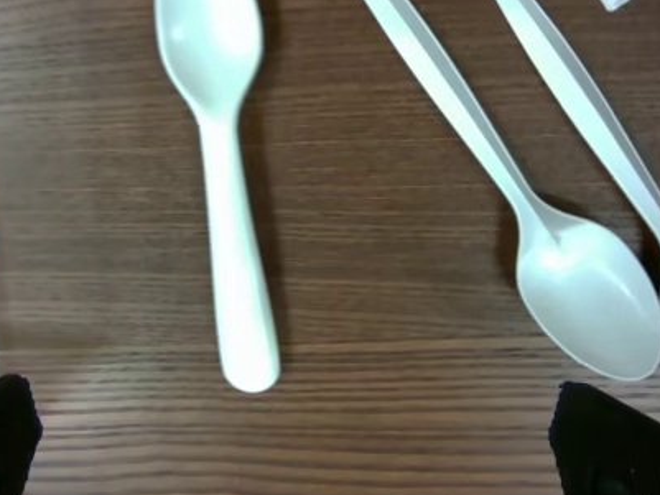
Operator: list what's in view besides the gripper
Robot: white plastic utensils, including spoons, on a brown surface
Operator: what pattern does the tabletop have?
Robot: brown wood grain with streaky lines
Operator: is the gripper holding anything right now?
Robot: no, nothing between the fingers
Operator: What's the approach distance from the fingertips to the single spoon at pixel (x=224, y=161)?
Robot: 9.4 centimeters
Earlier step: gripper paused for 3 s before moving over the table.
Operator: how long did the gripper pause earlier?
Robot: 3 s
